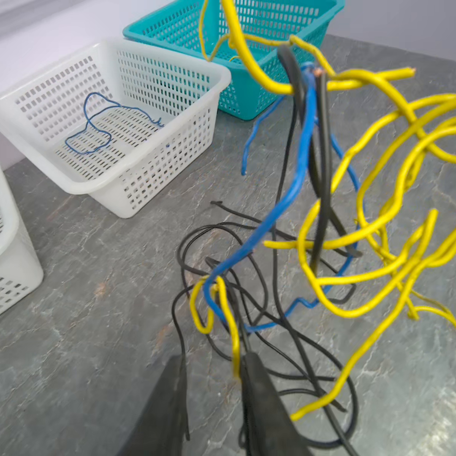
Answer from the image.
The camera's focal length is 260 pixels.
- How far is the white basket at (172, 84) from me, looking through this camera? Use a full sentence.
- The white basket at (172, 84) sits 438 mm from the camera.
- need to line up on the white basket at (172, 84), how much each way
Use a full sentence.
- You point straight at the white basket at (172, 84) after moving 56 mm to the left and 91 mm up.
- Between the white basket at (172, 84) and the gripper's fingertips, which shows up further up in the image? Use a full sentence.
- The white basket at (172, 84) is further up in the image.
